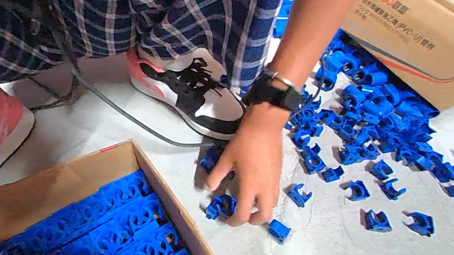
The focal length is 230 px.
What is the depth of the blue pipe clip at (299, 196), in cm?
34.8
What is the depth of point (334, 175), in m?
0.365
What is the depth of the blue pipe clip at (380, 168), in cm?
38.7
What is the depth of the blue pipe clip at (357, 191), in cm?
36.1
